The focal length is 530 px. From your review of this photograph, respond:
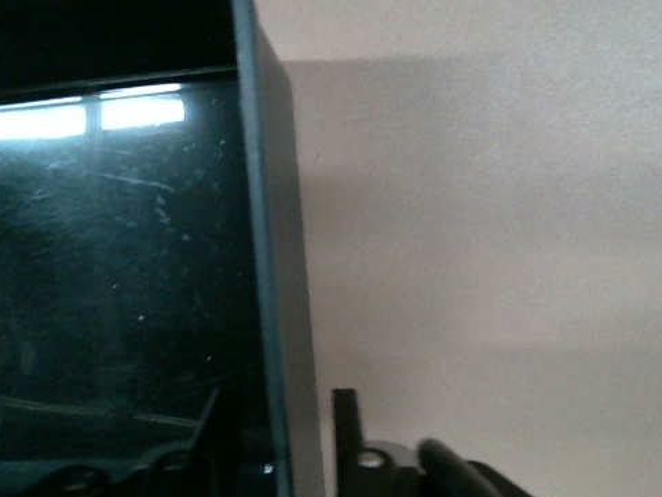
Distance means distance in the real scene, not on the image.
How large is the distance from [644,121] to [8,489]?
0.304 meters

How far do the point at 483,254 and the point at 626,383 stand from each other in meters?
0.077

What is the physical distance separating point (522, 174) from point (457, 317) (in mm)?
62

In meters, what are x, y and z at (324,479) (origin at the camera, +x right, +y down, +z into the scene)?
(-0.003, 0.093, 0.218)

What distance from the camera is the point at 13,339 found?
228 mm

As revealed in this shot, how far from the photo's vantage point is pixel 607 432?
0.221 m

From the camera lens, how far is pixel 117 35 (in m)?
0.147

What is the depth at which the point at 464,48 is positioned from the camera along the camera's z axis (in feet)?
0.654

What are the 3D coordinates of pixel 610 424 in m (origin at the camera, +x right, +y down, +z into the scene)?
(0.113, 0.071, 0.220)

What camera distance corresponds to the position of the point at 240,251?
0.214 m

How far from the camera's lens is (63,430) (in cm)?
23.2

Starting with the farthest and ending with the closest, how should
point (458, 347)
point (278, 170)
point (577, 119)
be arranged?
point (458, 347)
point (577, 119)
point (278, 170)

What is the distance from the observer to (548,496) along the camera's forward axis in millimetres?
227

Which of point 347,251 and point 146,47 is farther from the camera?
point 347,251

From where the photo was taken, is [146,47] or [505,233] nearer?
[146,47]

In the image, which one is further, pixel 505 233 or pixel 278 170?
pixel 505 233

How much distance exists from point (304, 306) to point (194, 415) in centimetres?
7.8

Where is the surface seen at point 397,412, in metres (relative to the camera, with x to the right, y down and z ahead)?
(0.028, 0.069, 0.228)

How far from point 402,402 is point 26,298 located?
0.166 m

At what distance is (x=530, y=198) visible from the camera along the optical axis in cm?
20.7

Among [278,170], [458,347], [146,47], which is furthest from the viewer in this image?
[458,347]

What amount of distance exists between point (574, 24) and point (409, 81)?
63 mm

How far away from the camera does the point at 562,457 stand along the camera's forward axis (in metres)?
0.225
